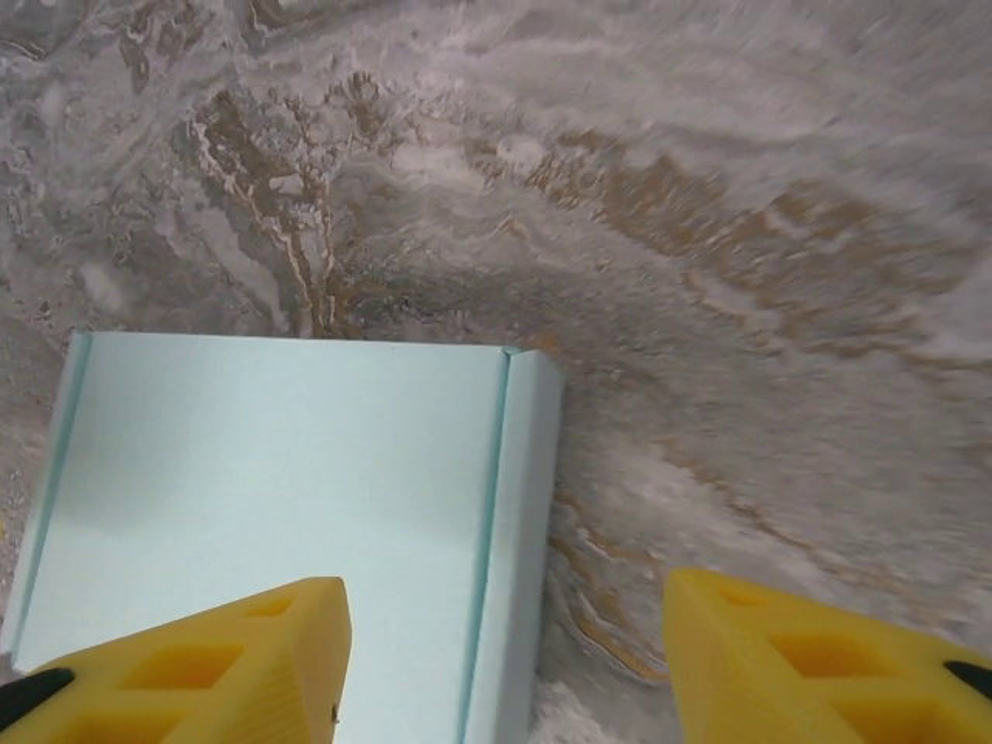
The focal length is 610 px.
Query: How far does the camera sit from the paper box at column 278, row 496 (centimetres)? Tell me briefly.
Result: About 15.7 cm.
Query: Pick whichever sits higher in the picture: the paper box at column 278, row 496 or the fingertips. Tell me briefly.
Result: The paper box at column 278, row 496 is higher in the picture.
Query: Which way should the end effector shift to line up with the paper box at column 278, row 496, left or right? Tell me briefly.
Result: left
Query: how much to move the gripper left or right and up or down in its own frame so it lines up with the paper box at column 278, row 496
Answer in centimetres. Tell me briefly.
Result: Shift 5.8 cm left and 2.4 cm down.
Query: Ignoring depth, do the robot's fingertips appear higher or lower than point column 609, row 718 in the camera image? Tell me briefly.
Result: In the camera image, the robot's fingertips appear higher than point column 609, row 718.
